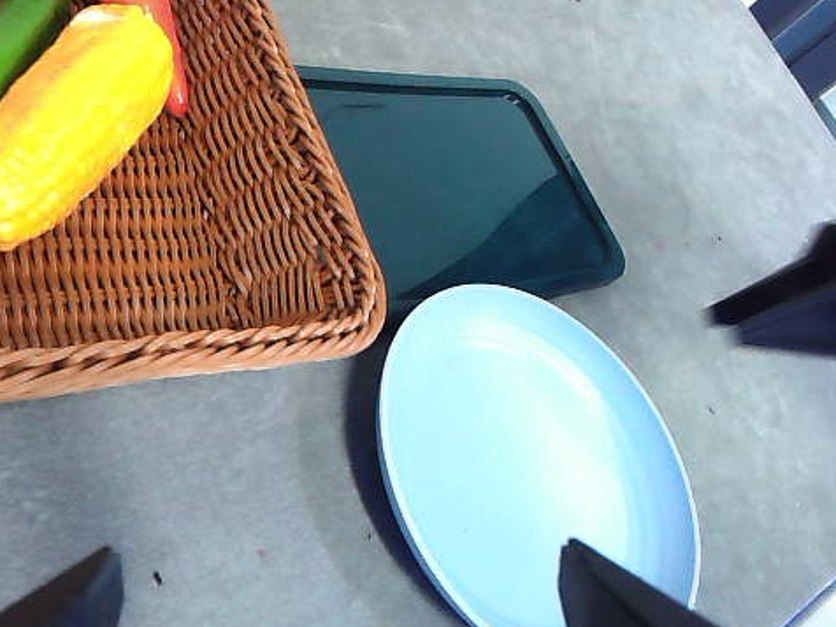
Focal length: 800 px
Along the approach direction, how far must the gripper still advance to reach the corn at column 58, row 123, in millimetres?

201 millimetres

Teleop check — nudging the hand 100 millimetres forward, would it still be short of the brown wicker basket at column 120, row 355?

yes

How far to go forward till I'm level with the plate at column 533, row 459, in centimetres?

26.8 centimetres

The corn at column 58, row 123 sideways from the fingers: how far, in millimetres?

left: 105 millimetres

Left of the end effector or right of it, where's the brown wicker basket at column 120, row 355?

left

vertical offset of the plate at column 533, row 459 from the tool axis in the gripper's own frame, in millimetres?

down: 116 millimetres

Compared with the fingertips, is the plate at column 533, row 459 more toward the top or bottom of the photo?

top

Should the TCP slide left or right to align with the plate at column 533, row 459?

right

